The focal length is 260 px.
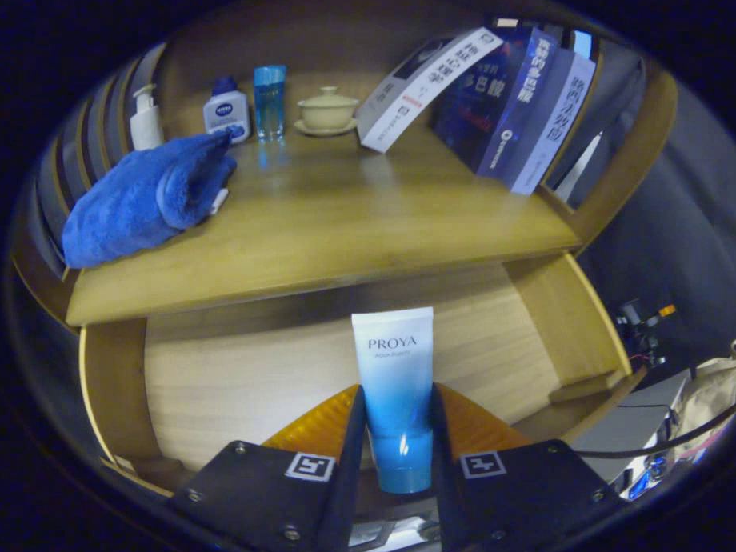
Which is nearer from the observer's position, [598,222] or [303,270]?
[303,270]

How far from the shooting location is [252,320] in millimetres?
265

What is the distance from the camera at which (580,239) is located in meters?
0.216

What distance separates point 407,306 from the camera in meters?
0.294

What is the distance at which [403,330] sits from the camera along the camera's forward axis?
4.75 inches

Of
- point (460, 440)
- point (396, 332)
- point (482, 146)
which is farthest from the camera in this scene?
point (482, 146)

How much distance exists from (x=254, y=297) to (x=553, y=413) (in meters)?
0.297

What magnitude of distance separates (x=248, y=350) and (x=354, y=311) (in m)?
0.126

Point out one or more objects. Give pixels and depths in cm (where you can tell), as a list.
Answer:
- blue cap (224, 86)
- white pump bottle (145, 119)
- open wooden drawer (243, 376): 22.6 cm
- lidded tea bowl (326, 112): 26.6 cm
- folded blue towel (142, 200)
- white-to-blue cosmetic tube (394, 376): 12.1 cm

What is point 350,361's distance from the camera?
25.0 cm

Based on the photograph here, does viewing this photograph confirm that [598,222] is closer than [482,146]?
Yes

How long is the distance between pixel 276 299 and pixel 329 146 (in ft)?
0.729

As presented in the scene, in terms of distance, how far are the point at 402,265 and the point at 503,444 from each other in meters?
0.135

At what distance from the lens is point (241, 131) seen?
282mm

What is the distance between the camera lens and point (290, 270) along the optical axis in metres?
0.164

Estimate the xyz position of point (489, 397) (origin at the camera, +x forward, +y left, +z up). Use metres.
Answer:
(0.230, -0.127, -0.149)

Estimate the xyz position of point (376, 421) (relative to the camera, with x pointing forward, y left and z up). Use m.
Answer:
(0.120, -0.002, -0.088)

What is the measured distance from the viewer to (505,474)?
0.045 meters
